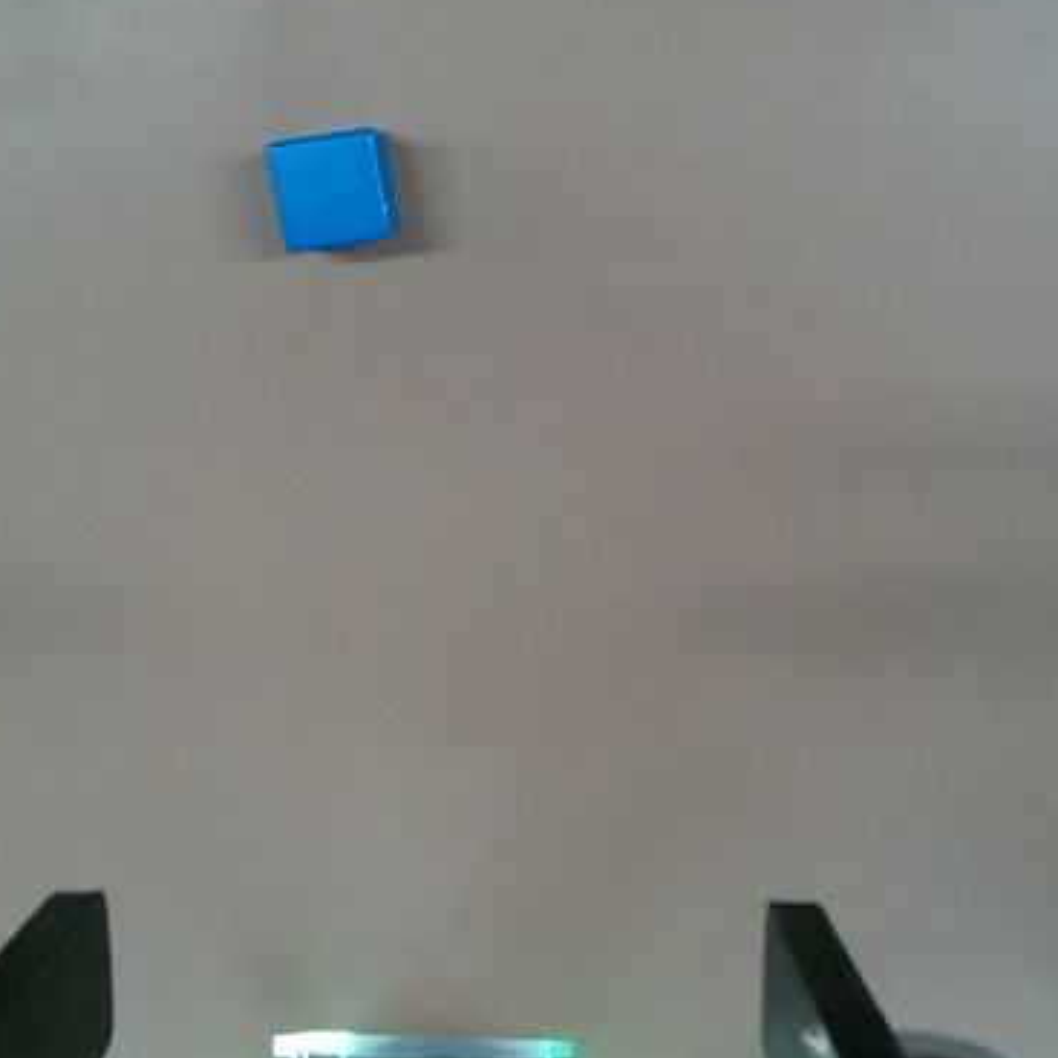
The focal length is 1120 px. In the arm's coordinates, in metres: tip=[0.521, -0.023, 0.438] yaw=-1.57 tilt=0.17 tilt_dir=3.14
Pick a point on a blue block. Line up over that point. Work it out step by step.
Blue block: pixel (332, 177)
Where the gripper would land: (494, 395)
Gap right in the image: about -0.071 m
Gap up in the image: about 0.109 m
Image right, in the arm's axes = (cos(yaw), sin(yaw)) = (cos(-1.57), sin(-1.57)) = (0.001, -1.000)
Image up, in the arm's axes = (-sin(yaw), cos(yaw)) = (1.000, 0.001)
Move = gap right * image right + gap up * image up = -0.071 * (0.001, -1.000) + 0.109 * (1.000, 0.001) = (0.109, 0.071) m
Goal = tip + move = (0.521, -0.023) + (0.109, 0.071) = (0.630, 0.048) m
Distance to move = sqrt(0.109^2 + 0.071^2) = 0.130 m
Lined up to begin with (within 0.02 m)? 0.130 >= 0.02, so no
